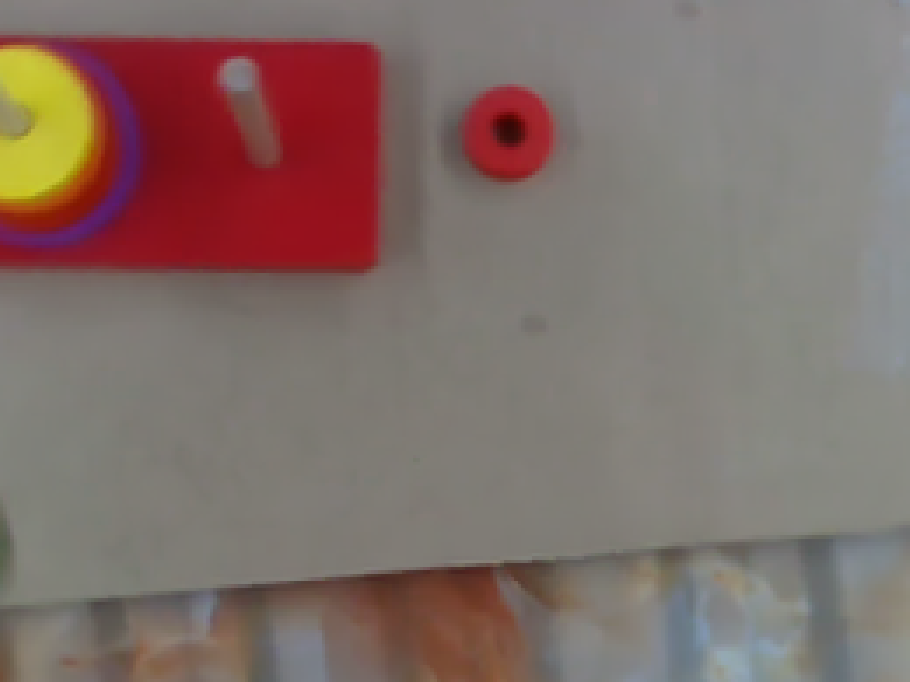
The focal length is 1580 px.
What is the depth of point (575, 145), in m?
0.43
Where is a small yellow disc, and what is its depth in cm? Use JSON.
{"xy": [22, 173], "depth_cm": 38.9}
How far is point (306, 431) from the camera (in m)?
0.43
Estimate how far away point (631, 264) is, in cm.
43.1
